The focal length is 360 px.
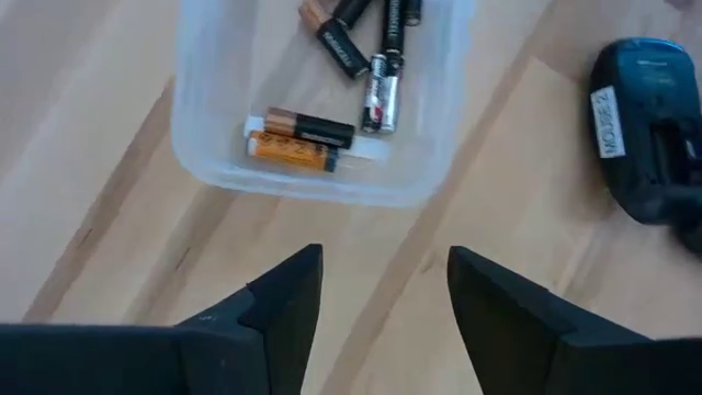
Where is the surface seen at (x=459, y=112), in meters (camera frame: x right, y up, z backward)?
(0.062, 0.052, -0.209)

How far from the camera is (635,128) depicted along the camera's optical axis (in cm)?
20.0

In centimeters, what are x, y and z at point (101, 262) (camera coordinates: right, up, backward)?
(-13.3, -3.3, -18.6)

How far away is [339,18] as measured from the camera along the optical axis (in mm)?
196

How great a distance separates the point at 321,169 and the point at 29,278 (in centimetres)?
16.1

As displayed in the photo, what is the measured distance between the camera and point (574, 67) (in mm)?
218

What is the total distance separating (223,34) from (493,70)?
15.8cm

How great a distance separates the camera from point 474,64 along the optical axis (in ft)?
0.693

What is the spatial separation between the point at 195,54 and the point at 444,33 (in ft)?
0.470

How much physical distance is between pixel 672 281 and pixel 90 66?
0.365 metres

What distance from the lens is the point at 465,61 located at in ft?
0.691

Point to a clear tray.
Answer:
(210, 132)

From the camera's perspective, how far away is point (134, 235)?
7.40 inches

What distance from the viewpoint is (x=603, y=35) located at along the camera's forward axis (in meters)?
0.220

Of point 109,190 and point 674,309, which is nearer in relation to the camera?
point 109,190

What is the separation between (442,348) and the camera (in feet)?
0.670
